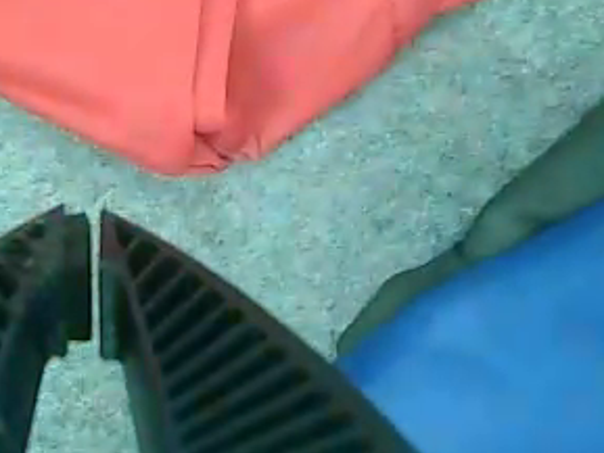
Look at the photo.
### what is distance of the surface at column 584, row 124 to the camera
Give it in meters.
The surface at column 584, row 124 sits about 0.244 m away.

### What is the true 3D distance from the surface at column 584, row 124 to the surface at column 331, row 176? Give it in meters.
About 0.062 m, straight-line.

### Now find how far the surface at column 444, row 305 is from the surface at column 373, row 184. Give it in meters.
0.039 m

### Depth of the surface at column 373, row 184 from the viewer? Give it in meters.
Close to 0.245 m.

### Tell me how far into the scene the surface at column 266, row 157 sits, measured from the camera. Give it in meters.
Roughly 0.237 m from the viewpoint.

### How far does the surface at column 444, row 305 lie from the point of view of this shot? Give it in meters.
Close to 0.222 m.

